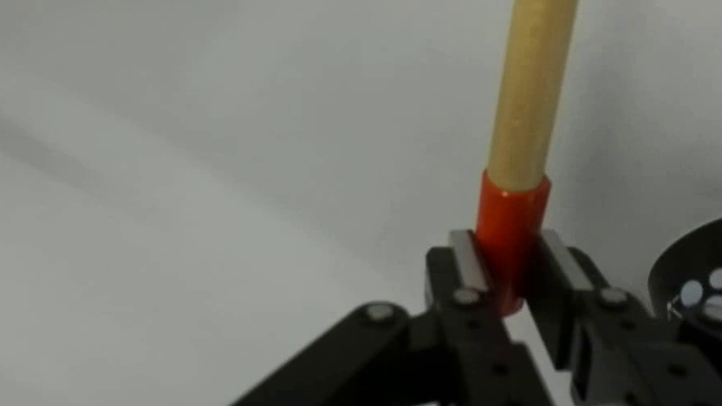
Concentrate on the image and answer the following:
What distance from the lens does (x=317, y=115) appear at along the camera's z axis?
21.0 cm

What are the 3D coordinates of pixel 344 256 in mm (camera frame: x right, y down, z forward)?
(-7, 24, 264)

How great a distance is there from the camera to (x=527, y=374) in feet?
0.311

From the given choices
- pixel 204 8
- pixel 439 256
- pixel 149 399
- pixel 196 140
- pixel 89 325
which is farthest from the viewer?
pixel 149 399

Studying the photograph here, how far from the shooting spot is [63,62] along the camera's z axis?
8.12 inches

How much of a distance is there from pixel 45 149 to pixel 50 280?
0.300 ft

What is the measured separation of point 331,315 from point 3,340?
19.2 cm

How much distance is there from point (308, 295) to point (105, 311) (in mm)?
111

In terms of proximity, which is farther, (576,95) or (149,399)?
(149,399)

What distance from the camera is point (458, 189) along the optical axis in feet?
0.747

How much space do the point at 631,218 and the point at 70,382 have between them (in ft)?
1.101

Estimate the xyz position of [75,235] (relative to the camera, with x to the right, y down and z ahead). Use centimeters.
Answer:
(-12.7, 1.4, 27.3)

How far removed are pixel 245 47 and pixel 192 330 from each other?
0.181 metres

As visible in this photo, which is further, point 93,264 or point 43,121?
point 93,264

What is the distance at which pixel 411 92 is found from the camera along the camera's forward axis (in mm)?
198

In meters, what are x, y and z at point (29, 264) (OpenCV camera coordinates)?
(-0.156, 0.029, 0.291)

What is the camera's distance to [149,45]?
0.648 ft

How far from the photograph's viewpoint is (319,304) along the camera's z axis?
0.293 metres

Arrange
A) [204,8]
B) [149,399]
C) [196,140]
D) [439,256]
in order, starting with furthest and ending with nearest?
[149,399], [196,140], [204,8], [439,256]

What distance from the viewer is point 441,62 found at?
189 millimetres

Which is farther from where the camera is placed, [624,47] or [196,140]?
[196,140]

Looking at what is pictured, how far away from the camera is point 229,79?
8.00 inches

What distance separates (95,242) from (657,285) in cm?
24.4
